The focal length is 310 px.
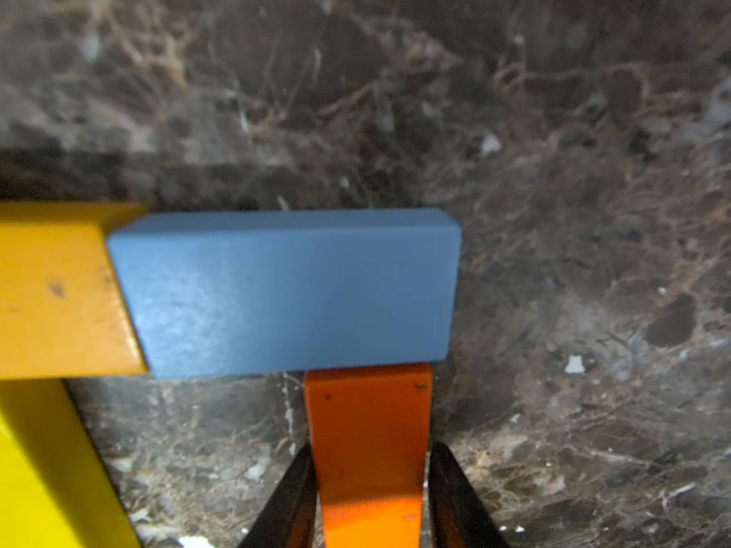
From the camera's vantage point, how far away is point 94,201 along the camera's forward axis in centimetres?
6.2

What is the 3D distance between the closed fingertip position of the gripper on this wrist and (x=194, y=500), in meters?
0.059

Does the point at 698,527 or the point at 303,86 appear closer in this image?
the point at 303,86

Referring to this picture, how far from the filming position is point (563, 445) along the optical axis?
10.5 centimetres

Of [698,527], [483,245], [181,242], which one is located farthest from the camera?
[698,527]

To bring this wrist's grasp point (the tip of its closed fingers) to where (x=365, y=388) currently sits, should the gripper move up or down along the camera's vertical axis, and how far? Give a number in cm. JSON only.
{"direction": "up", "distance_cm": 2.7}

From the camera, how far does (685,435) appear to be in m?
0.110

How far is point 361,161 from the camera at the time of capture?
0.064 m

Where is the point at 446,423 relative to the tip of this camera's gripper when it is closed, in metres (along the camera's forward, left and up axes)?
(0.001, -0.023, 0.008)

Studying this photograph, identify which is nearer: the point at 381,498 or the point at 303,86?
the point at 303,86

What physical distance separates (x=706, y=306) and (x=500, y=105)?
87 mm

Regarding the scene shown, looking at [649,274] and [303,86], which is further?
[649,274]

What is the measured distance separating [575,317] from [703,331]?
1.80 inches

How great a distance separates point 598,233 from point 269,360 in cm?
8.2

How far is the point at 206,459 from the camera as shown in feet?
0.300

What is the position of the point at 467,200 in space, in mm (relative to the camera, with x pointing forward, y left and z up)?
(69, -23, 15)

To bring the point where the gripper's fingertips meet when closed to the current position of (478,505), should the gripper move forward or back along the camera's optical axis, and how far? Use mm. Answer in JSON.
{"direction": "back", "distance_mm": 27}

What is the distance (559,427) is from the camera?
0.333 ft

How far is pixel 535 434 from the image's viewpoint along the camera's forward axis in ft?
0.334

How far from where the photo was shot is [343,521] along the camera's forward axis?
88 millimetres

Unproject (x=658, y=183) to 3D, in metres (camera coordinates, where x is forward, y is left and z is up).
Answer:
(0.071, -0.069, 0.020)

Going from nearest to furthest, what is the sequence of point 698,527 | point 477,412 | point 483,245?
point 483,245
point 477,412
point 698,527

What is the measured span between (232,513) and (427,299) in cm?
9.9

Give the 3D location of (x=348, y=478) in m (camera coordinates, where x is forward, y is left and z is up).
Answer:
(0.082, 0.004, -0.051)

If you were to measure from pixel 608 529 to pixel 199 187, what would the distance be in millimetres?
196

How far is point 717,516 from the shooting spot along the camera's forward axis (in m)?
0.136

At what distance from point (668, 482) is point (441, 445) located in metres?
0.112
